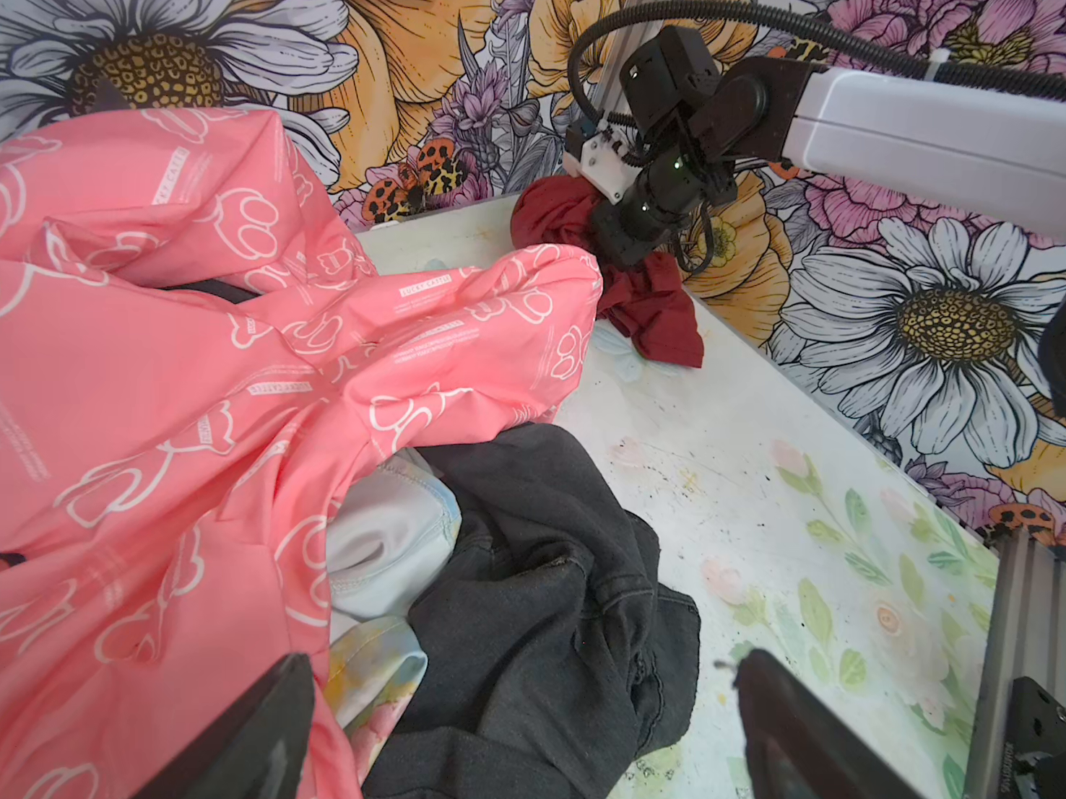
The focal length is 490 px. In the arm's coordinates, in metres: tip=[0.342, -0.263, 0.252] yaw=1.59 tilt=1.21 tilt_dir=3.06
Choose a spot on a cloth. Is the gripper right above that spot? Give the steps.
Cloth: at (557, 639)
Spot straight below the gripper: (416, 798)
Error right in the image ~ 0.066 m
Error up in the image ~ 0.067 m
Image right, in the arm's axes = (cos(yaw), sin(yaw)) = (cos(1.59), sin(1.59)) = (-0.019, 1.000)
Image up, in the arm's axes = (-sin(yaw), cos(yaw)) = (-1.000, -0.019)
Move = error right * image right + error up * image up = 0.066 * (-0.019, 1.000) + 0.067 * (-1.000, -0.019) = (-0.068, 0.065) m
New position = tip + move = (0.342, -0.263) + (-0.068, 0.065) = (0.274, -0.198) m
Distance to move = sqrt((-0.068)**2 + 0.065**2) = 0.094 m
Lined up (within 0.02 m)? 0.094 >= 0.02, so no
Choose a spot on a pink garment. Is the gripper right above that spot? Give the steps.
Pink garment: at (114, 444)
Spot straight below the gripper: (416, 798)
Error right in the image ~ -0.148 m
Error up in the image ~ 0.100 m
Image right, in the arm's axes = (cos(yaw), sin(yaw)) = (cos(1.59), sin(1.59)) = (-0.019, 1.000)
Image up, in the arm's axes = (-sin(yaw), cos(yaw)) = (-1.000, -0.019)
Move = error right * image right + error up * image up = -0.148 * (-0.019, 1.000) + 0.100 * (-1.000, -0.019) = (-0.097, -0.150) m
New position = tip + move = (0.342, -0.263) + (-0.097, -0.150) = (0.245, -0.413) m
Distance to move = sqrt((-0.097)**2 + (-0.150)**2) = 0.179 m
Lined up (within 0.02 m)? 0.179 >= 0.02, so no
